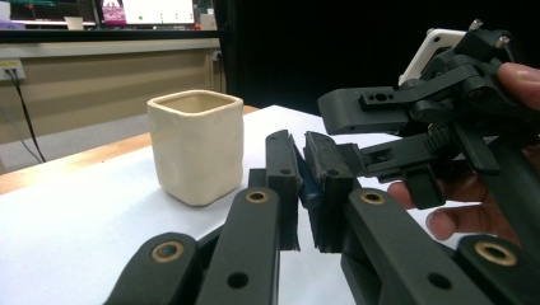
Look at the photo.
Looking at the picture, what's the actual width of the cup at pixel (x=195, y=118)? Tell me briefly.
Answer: I'd put it at 9.7 cm.
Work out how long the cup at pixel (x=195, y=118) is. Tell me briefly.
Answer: About 13.6 cm.
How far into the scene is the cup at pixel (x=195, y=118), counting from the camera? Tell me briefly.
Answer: 25.5 cm.
